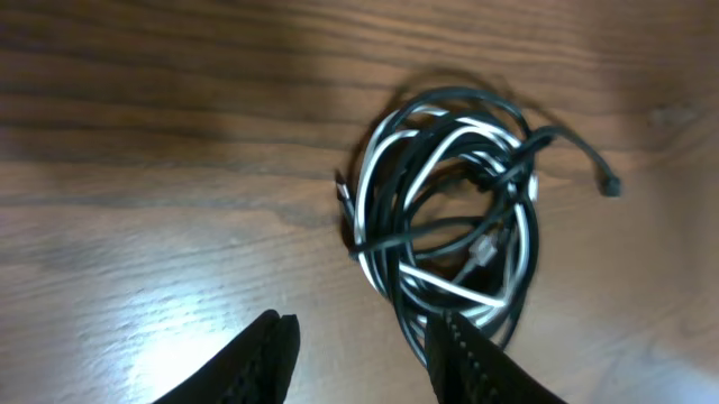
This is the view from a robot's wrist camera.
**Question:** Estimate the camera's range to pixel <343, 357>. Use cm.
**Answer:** 18.4 cm

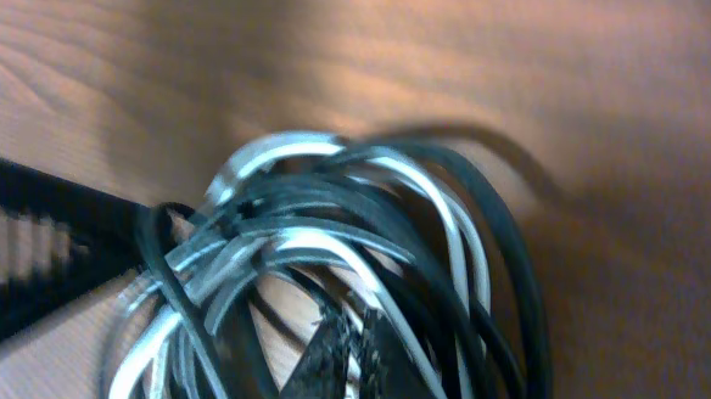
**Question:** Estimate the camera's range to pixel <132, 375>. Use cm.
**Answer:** 12.9 cm

